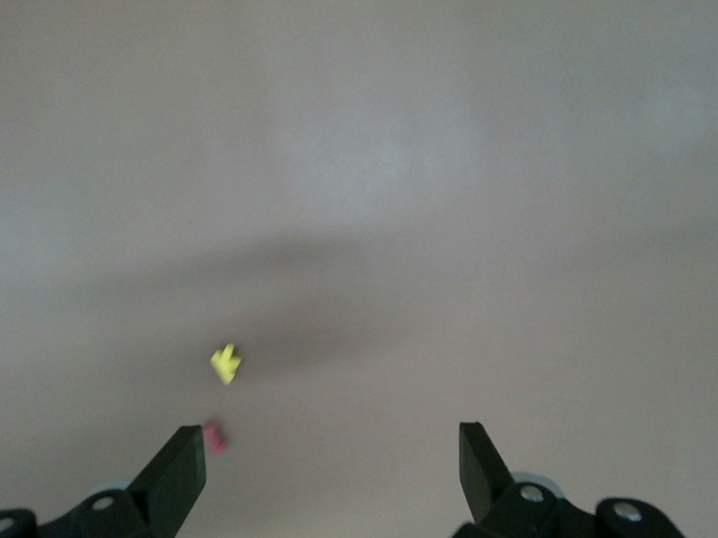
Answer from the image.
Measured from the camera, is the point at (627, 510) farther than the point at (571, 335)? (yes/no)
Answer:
no
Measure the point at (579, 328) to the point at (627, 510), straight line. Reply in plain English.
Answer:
They're about 37.4 centimetres apart.
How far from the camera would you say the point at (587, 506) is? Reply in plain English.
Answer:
It's about 47.5 centimetres away.
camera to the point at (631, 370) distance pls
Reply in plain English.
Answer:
That's 44.7 centimetres.
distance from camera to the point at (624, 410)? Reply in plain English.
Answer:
It's 45.5 centimetres away.
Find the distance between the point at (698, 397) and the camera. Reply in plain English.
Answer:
45.7 centimetres from the camera.
